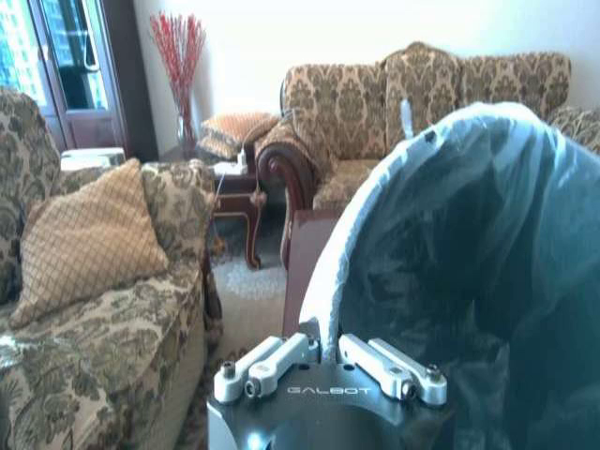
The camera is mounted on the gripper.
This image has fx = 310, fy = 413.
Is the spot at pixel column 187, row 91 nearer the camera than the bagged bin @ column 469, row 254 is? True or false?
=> False.
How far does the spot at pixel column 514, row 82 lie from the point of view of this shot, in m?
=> 2.07 m.
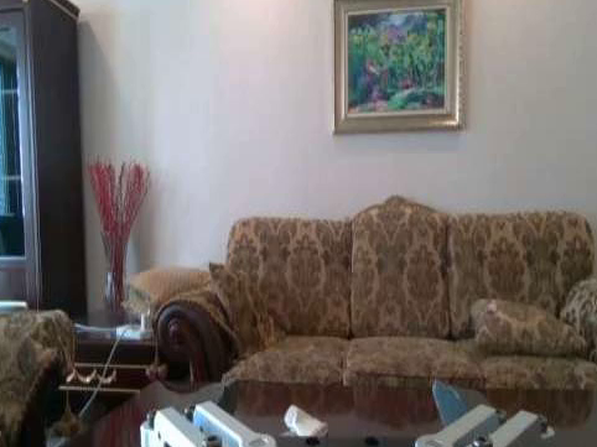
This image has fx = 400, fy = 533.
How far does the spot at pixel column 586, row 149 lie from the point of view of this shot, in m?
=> 2.31 m.
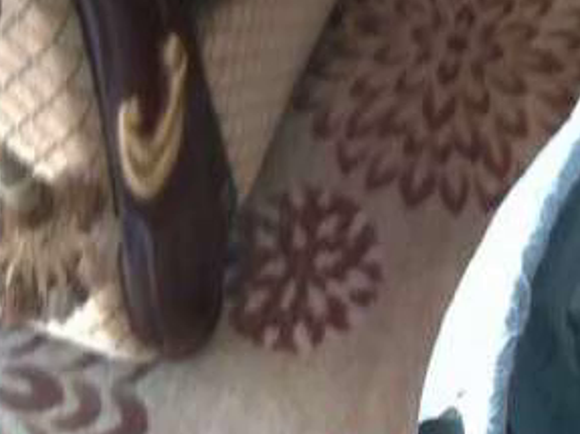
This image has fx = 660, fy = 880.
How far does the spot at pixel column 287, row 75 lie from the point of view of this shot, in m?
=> 0.95 m.
